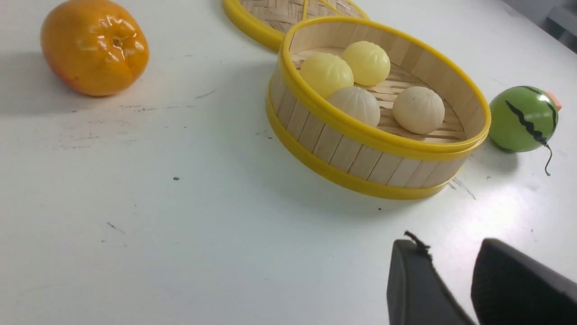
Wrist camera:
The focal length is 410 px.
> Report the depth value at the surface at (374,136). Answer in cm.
roughly 32.9 cm
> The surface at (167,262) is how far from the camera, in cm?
roughly 27.1 cm
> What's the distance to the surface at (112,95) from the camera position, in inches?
roughly 14.5 in
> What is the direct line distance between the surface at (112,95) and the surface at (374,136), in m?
roughly 0.234 m
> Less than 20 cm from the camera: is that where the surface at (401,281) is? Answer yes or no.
yes
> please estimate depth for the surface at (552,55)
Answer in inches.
roughly 32.1 in
